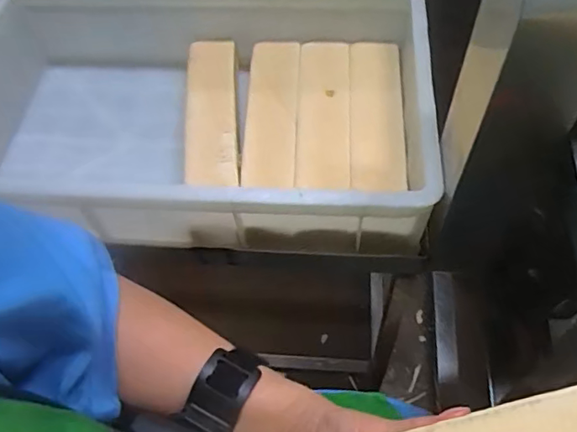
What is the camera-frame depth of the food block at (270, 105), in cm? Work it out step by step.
Edges: (273, 41), (267, 188)
Physical size across the line of sight: about 22.1 cm
Apparent size = sqrt((273 - 267)^2 + (188 - 41)^2) = 147 px
Focal length: about 530 px
Depth = focal length * physical size / apparent size = 530 * 22.1 / 147 = 79.7 cm
